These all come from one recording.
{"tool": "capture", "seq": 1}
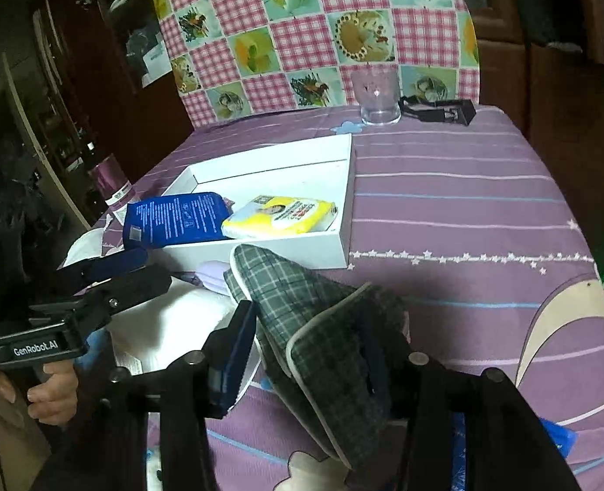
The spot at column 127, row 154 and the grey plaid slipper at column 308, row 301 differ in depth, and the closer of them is the grey plaid slipper at column 308, row 301.
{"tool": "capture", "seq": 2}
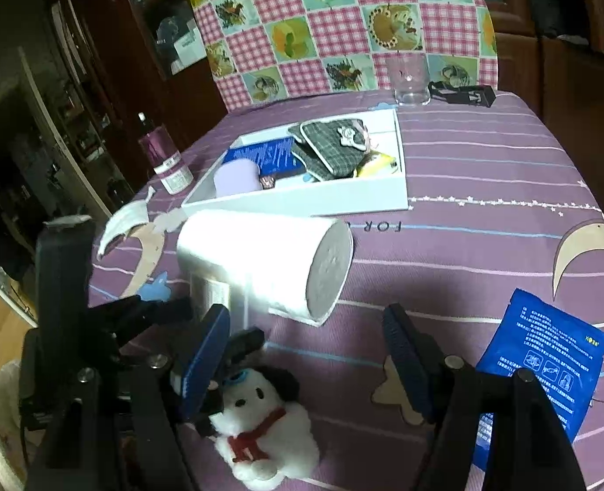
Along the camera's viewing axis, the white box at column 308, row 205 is 273 mm out.
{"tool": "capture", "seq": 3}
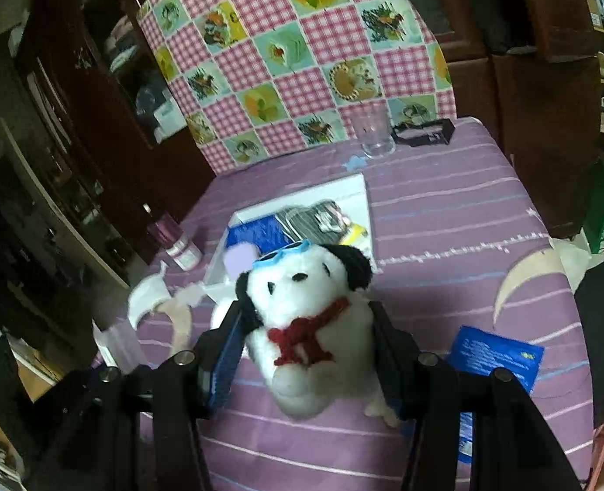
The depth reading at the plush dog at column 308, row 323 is 92 mm.
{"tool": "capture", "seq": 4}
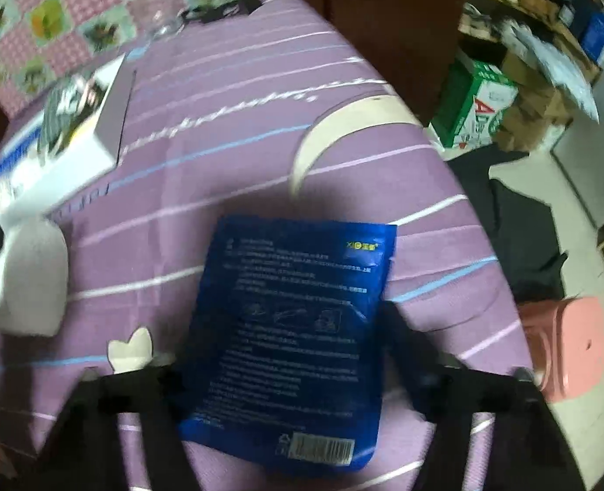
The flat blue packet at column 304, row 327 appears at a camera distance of 121 mm.
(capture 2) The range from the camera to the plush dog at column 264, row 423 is 121 mm.
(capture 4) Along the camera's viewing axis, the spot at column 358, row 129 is 175 mm out.
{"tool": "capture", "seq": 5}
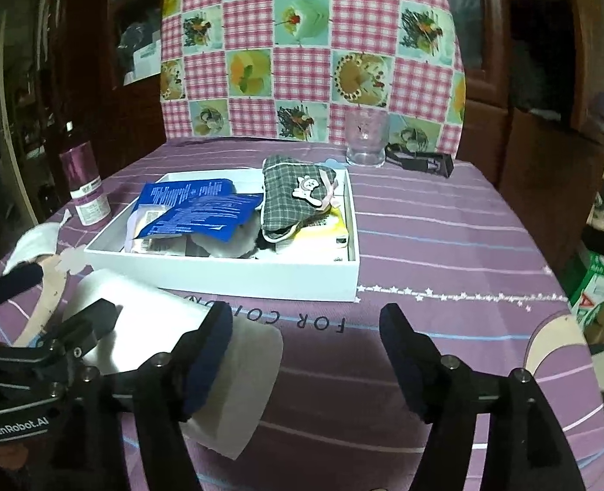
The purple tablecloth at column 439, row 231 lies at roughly 288 mm from the camera.
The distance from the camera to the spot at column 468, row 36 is 361 mm.
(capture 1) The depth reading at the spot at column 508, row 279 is 162 mm.
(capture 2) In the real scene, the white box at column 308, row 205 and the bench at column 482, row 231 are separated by 173 mm, point to point.
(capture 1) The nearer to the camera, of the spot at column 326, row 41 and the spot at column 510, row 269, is the spot at column 510, row 269.
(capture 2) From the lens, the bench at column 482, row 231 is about 199 mm away.
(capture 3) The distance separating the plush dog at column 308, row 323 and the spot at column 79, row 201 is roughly 2922 mm.
